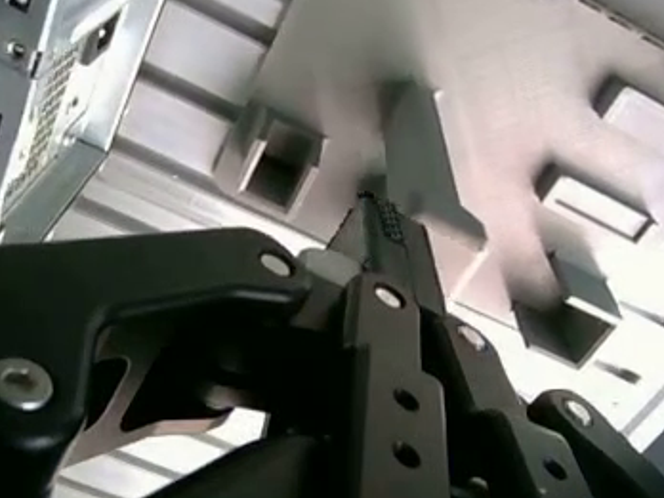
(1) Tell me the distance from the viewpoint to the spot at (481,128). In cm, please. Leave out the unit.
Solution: 36
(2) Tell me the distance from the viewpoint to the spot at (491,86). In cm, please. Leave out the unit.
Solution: 35
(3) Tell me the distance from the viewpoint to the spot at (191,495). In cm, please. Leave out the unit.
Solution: 8
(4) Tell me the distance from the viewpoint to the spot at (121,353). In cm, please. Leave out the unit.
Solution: 10
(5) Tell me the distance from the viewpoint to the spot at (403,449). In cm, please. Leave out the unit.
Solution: 9
